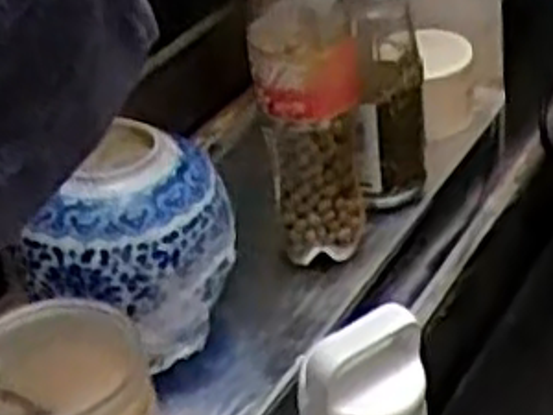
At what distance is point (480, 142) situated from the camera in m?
0.848

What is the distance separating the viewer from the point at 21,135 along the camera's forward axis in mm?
284

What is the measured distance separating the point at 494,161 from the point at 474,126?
46 mm

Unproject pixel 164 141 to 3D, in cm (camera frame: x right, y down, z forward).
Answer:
(-6.2, -3.7, 61.7)

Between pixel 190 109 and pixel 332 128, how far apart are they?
33.2 centimetres

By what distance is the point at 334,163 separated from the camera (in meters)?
0.668

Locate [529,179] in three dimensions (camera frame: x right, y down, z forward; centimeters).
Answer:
(21.0, -2.3, 89.5)

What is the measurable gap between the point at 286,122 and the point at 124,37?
1.033 ft

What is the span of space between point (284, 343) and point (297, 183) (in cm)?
9.8

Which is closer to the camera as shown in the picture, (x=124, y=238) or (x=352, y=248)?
(x=124, y=238)

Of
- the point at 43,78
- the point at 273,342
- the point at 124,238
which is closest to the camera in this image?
the point at 43,78

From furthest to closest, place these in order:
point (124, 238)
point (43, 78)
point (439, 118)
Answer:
point (439, 118), point (124, 238), point (43, 78)

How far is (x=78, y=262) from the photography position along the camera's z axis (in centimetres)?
58.7

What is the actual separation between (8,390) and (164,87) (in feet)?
1.542

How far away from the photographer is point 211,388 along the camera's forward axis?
630 millimetres

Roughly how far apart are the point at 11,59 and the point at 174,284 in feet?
1.122

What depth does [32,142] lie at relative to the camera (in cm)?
28.8

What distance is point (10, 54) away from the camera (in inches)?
10.58

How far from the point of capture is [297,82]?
0.615 m

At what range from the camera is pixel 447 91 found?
804 mm

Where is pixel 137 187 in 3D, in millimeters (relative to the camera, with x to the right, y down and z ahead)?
(-75, -11, 598)

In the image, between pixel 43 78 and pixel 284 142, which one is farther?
pixel 284 142

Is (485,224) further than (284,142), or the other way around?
(485,224)
